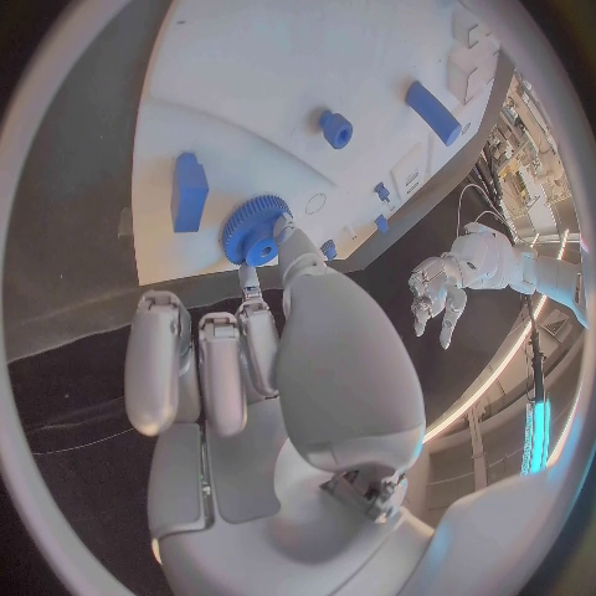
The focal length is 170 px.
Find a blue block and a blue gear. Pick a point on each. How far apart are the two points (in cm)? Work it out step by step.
Blue block: pixel (189, 189), depth: about 5.1 cm
Blue gear: pixel (247, 235), depth: about 11.4 cm
Difference across the image: about 0.7 cm
Depth difference = 11.4 - 5.1 = 6.3 cm
Total distance = sqrt(difference across the image^2 + depth difference^2) = sqrt(0.7^2 + 6.3^2) = 6.3 cm
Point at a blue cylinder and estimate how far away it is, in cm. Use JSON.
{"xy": [335, 129], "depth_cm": 6.1}
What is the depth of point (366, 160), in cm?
11.9
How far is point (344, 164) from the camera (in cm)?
10.8
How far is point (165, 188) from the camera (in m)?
0.063
